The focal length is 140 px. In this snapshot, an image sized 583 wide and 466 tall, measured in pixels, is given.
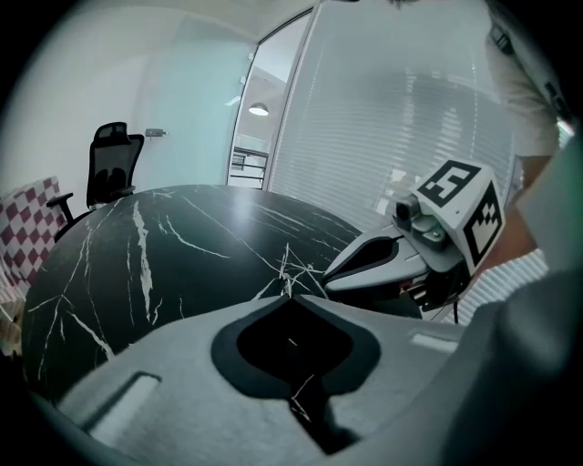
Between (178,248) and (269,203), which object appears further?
(269,203)

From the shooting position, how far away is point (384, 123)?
38.5cm

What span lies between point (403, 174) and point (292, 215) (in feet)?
1.377

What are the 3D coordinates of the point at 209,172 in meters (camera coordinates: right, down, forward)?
(-0.943, -0.671, 1.362)

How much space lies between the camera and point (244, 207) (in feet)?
1.277

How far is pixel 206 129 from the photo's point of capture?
1.108 meters

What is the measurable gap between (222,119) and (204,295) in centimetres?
176.9

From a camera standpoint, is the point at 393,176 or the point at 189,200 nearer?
the point at 189,200

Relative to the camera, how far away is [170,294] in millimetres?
118

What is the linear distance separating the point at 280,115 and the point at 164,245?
0.951m

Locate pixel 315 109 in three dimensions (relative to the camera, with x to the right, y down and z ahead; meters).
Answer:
(0.123, -0.633, 0.572)

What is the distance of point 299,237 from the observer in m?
0.310

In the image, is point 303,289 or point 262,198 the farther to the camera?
point 262,198

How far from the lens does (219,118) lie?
1.128 meters

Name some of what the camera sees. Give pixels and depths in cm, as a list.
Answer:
- marble (164, 238): 19.0 cm

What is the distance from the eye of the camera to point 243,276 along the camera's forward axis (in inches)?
6.93

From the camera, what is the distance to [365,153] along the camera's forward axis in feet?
1.527

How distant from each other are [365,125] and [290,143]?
0.432 m
